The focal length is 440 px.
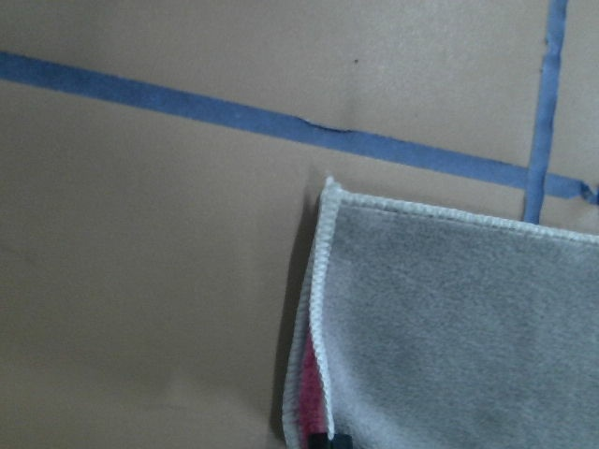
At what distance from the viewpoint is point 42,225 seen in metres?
0.16

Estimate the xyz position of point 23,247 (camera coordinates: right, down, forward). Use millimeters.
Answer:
(-100, 7, 157)

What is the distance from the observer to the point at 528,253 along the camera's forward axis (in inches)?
7.54

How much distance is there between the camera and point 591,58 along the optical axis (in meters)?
0.21

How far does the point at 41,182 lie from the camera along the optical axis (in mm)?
159

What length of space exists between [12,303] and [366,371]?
5.35 inches

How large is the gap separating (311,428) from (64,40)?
175 mm

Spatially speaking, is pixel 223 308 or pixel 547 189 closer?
pixel 223 308

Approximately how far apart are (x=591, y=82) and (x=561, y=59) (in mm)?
20

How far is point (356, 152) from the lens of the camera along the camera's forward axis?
0.18 metres

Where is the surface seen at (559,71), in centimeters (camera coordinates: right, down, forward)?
(12.1, -7.3, 20.2)

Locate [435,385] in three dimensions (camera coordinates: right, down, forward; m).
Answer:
(0.057, 0.067, 0.182)

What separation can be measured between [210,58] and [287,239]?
0.08 m

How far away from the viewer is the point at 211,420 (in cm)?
16.9

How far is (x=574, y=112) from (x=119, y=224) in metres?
0.21

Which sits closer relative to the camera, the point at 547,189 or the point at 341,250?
the point at 341,250

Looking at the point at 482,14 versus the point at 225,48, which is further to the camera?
the point at 482,14

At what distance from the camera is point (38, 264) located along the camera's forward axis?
0.16 meters

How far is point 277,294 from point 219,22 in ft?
0.36

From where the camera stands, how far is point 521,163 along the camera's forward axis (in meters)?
0.20

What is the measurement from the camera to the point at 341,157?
18.1 cm
